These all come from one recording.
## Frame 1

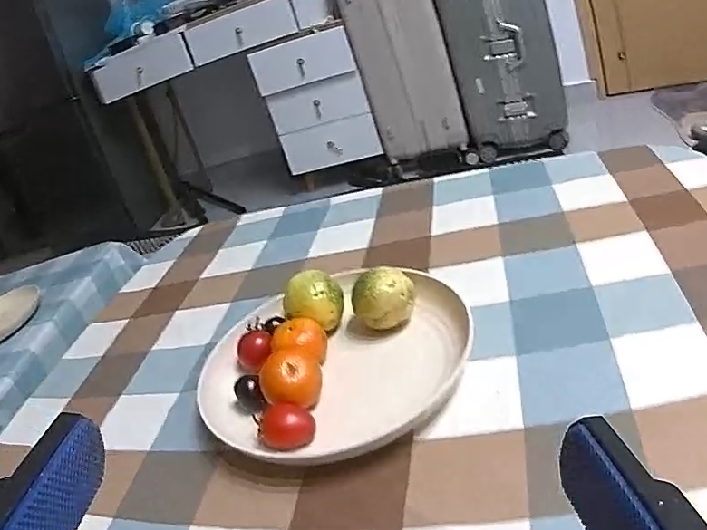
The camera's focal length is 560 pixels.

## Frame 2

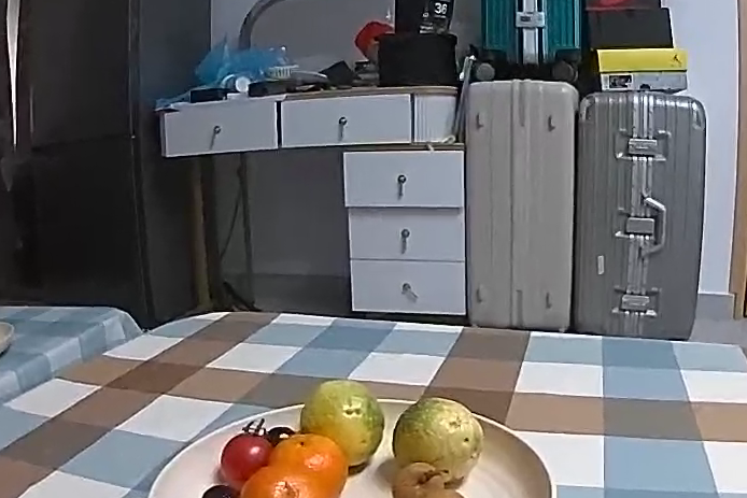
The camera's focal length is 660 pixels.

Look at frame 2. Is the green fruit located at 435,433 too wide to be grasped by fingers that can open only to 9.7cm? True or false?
False

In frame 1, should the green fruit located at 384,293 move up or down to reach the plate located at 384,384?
Down

